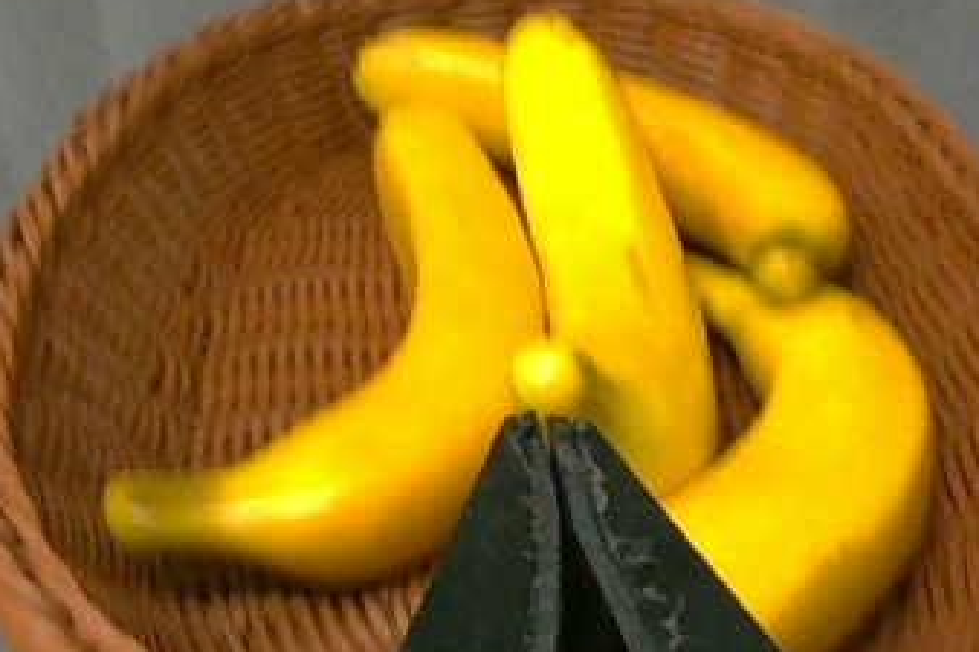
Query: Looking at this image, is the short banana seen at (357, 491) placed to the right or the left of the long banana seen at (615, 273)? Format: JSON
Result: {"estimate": "left"}
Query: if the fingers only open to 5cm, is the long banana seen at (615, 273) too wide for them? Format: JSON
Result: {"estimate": false}
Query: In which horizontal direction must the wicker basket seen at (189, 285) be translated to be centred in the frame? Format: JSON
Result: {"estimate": "right"}
